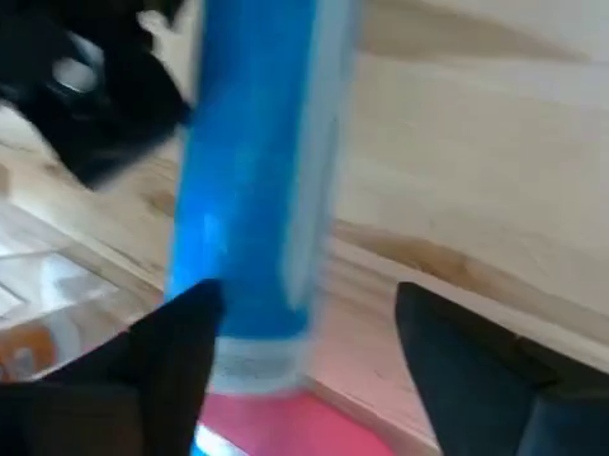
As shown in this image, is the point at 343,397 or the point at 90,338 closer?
the point at 343,397

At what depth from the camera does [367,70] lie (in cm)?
20.9

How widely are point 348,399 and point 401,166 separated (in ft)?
0.450

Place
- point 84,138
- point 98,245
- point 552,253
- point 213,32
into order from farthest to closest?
point 98,245 → point 552,253 → point 213,32 → point 84,138

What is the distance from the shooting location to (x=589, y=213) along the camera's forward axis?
0.175 metres

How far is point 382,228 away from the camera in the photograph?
217mm

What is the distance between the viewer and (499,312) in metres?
0.196

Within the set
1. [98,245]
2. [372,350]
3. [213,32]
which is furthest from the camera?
[98,245]

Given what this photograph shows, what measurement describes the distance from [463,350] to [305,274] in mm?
49

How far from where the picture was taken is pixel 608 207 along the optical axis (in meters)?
0.172

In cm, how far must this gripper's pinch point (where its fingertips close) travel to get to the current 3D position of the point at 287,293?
0.8

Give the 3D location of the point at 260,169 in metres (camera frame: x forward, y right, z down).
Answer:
(0.109, -0.012, -0.016)

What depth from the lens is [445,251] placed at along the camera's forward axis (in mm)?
204

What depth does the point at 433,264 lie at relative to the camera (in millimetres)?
207

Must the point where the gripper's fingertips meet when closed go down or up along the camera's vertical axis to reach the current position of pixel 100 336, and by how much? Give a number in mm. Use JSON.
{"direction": "down", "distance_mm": 76}

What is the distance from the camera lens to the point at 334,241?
23.1 centimetres

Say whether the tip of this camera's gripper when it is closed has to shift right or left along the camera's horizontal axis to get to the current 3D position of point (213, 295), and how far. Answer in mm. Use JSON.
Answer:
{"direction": "left", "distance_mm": 25}

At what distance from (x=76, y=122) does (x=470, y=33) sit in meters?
0.169

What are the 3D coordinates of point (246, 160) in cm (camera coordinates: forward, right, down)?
(10.9, -1.6, -1.8)

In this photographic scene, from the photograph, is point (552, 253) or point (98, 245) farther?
point (98, 245)

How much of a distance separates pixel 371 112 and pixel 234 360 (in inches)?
5.82

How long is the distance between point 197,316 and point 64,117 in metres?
0.054

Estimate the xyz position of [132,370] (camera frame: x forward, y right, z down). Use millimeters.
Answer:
(58, -25, 21)

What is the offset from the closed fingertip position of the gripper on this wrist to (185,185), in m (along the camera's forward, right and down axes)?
(0.007, -0.037, -0.032)

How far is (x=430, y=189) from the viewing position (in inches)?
7.99

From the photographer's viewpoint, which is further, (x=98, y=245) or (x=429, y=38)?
(x=98, y=245)

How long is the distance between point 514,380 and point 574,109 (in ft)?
0.497
